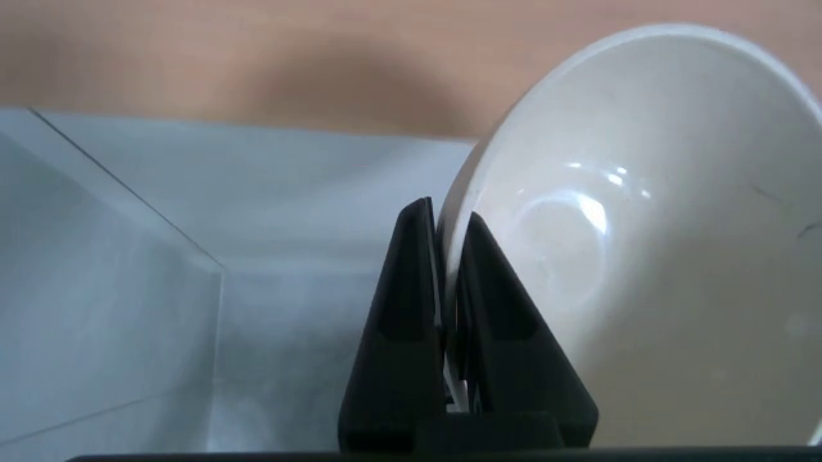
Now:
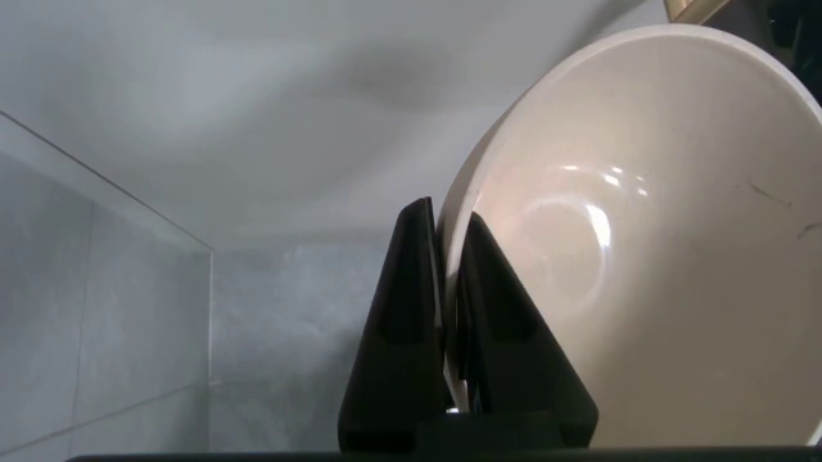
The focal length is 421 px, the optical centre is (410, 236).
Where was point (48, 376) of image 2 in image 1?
[50, 378]
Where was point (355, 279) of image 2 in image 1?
[348, 288]
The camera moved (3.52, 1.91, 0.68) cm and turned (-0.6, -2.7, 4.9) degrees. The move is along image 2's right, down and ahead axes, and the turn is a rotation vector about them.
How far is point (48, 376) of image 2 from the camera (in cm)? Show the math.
Same point in image 1: (50, 378)
Lens distortion: small
Without the rotation = (50, 378) rotated by (0.6, 2.7, -4.9) degrees = (97, 396)
Disparity in x = 97 − 48 = 49 px
Pixels from centre = 97 − 410 = -313 px
Depth = (focal length × move right − pixels from centre × move ahead) / disparity = (421 × 3.52 − (-313) × 0.68) / 49 = (1481.92 − (-212.84)) / 49 = 1694.76 / 49 = 34.6 cm
